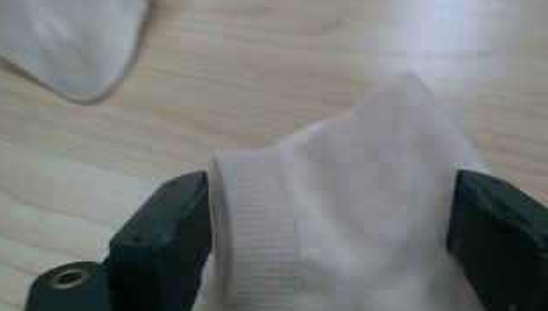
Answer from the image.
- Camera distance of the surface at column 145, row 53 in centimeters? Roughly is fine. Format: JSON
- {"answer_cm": 17}
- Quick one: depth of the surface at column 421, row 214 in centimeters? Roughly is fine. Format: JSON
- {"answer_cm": 9}
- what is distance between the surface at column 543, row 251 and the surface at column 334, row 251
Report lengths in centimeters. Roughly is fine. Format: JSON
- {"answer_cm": 4}
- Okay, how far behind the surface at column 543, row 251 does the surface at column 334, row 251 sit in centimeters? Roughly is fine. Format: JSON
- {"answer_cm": 3}
